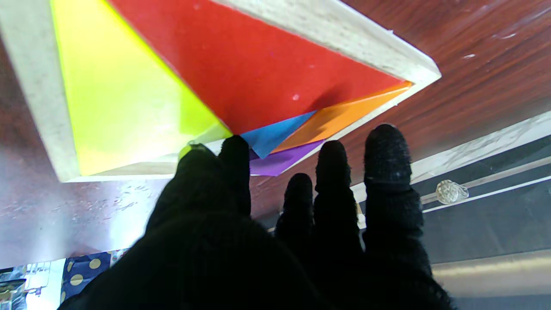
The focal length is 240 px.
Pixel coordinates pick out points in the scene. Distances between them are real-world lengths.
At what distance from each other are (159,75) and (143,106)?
20mm

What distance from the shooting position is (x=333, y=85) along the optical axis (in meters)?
0.106

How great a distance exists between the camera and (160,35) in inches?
2.53

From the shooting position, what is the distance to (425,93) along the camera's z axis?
17.1 centimetres

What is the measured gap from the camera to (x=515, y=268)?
0.338 metres

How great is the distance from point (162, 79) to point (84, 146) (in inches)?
2.41

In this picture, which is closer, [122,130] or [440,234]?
[122,130]

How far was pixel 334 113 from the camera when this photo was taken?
0.131 meters

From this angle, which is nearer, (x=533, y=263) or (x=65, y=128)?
(x=65, y=128)

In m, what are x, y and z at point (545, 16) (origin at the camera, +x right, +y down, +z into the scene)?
(0.131, -0.066, 0.110)

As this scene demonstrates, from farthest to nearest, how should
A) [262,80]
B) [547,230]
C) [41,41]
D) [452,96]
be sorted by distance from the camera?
[547,230] > [452,96] > [262,80] > [41,41]

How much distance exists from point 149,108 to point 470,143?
45.8 cm

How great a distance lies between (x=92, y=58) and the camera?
0.220ft

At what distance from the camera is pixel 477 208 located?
37.2cm

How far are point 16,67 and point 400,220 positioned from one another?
13.8 cm

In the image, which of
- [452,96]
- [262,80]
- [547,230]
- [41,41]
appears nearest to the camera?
[41,41]

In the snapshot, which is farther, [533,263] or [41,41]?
[533,263]

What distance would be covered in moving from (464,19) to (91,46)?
14.2 centimetres

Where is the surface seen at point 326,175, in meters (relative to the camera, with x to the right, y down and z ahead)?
(0.026, 0.013, 0.127)

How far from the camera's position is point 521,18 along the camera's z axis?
0.356 feet

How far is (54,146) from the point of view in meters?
0.103

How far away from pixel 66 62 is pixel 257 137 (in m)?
0.086

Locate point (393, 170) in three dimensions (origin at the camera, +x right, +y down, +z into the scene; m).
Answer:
(0.046, 0.008, 0.093)
